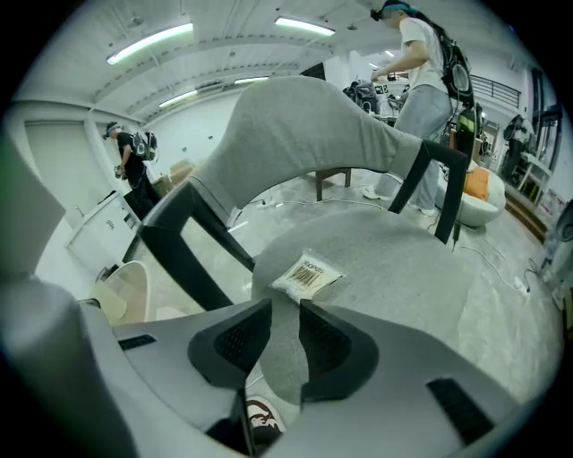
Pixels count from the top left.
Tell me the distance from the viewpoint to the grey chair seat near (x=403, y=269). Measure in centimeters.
about 19.6 centimeters
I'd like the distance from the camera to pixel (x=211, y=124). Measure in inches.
about 157.5 inches
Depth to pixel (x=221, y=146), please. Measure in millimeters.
about 219 millimeters
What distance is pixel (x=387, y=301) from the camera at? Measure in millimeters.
about 163 millimeters
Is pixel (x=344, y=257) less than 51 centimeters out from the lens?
yep
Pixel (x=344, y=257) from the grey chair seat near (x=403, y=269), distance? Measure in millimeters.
about 114 millimeters
